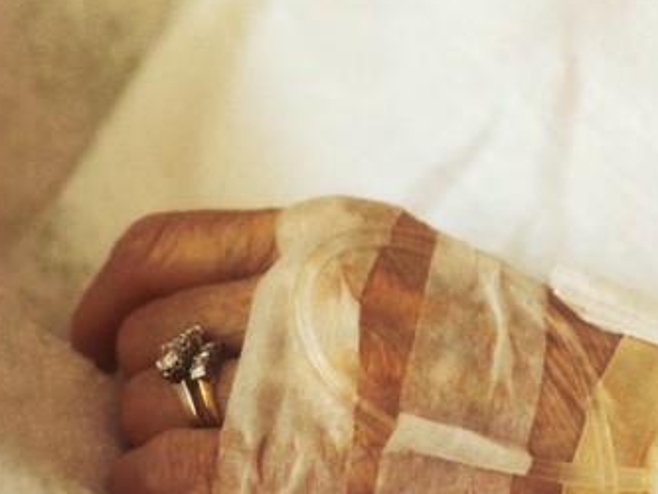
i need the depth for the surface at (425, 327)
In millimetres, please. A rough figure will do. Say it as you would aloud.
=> Four hundred six millimetres
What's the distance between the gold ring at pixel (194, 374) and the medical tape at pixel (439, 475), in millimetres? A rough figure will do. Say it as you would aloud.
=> Sixty-four millimetres
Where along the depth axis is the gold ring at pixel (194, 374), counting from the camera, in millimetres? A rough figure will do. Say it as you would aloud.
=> Three hundred ninety-three millimetres
